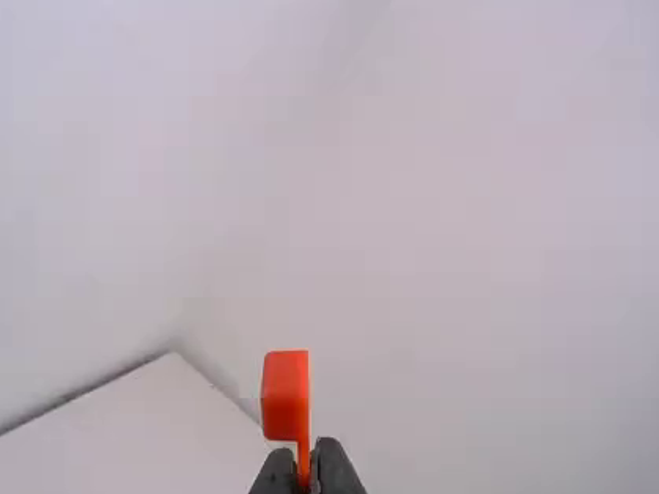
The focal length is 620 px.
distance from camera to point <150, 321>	882 millimeters
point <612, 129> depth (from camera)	797 millimeters
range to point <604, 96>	796 millimeters
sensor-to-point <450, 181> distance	867 millimeters
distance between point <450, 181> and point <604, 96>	220 millimeters
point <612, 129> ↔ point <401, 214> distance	293 millimeters
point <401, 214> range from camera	893 millimeters
